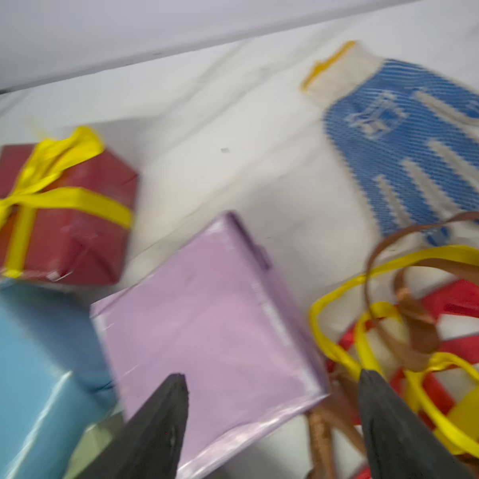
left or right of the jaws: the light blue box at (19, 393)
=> Left
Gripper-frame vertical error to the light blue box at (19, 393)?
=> Down 11.9 centimetres
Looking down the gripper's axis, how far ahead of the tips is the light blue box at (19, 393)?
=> 7.7 centimetres
